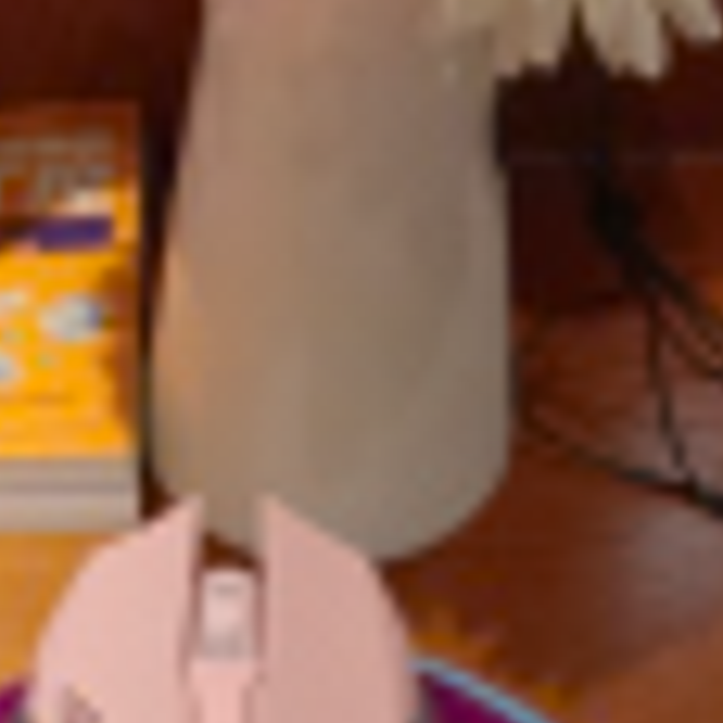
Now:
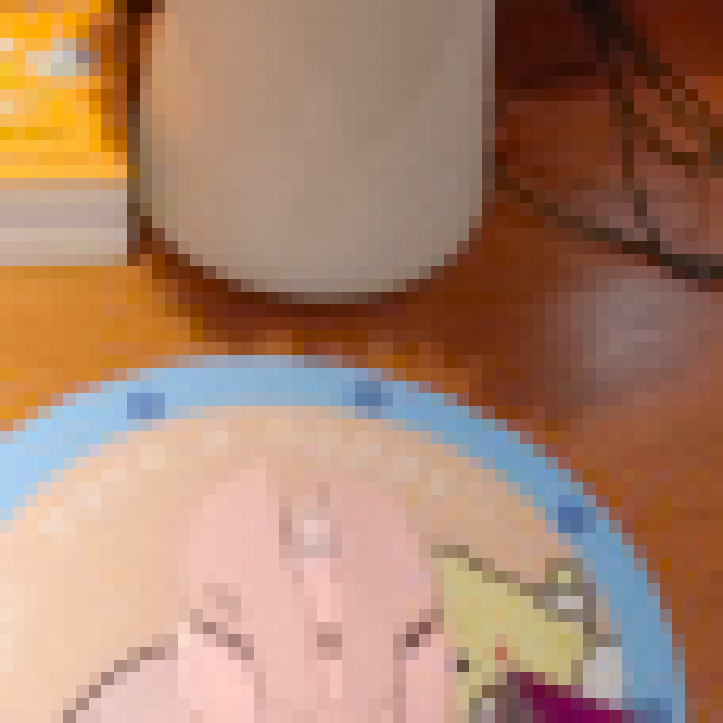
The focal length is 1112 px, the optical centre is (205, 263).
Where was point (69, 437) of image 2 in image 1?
hidden
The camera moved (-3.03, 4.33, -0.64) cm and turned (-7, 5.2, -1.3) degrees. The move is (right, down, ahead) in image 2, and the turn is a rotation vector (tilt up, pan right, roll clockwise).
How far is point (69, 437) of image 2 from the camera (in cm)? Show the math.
Same point in image 1: hidden, so can't triangulate
Depth by eye ≈ 32.7 cm
